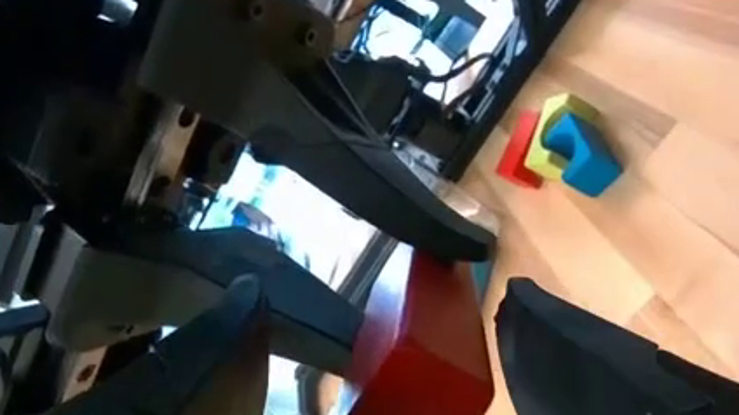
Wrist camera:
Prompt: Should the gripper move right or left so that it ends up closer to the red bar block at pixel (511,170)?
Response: right

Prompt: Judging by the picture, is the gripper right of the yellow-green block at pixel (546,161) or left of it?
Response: left

